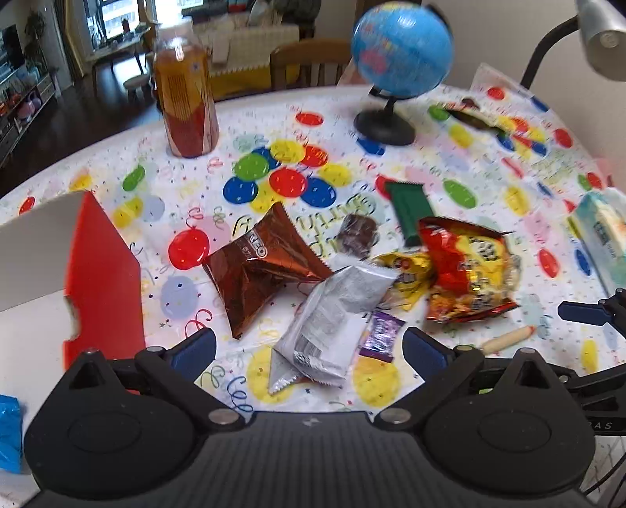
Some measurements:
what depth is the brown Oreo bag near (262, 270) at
roughly 21.1 cm
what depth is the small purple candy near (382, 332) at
roughly 23.1 cm
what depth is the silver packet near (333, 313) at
roughly 22.5 cm
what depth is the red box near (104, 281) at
roughly 17.4 cm
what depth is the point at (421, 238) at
roughly 24.2 cm
